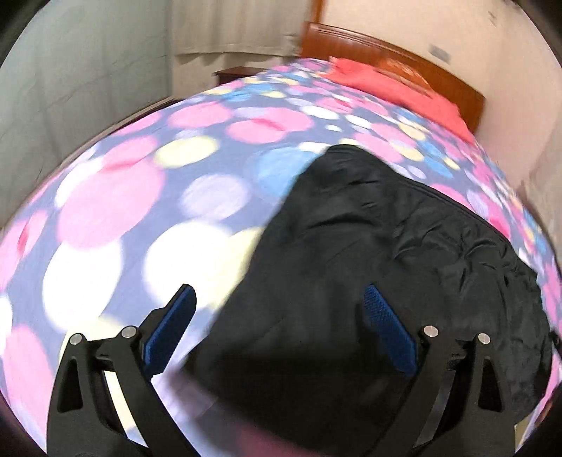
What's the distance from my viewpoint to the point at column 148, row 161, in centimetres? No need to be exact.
Roughly 27cm.

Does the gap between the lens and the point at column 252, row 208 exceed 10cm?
yes

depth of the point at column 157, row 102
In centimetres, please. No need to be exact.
Its depth is about 164cm.

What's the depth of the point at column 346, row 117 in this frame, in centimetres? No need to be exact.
It's about 52cm away.

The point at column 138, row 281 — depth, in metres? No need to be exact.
Its depth is about 0.16m.

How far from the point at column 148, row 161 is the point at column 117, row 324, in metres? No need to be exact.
Close to 0.24m.

